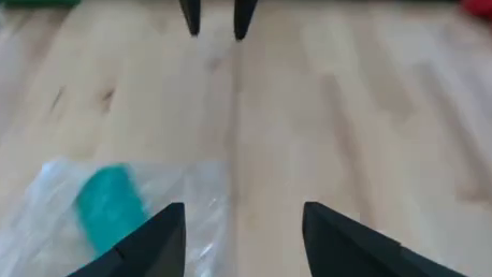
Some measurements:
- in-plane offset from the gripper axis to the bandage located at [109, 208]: left 8 cm, down 5 cm
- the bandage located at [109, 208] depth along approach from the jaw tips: 11 cm
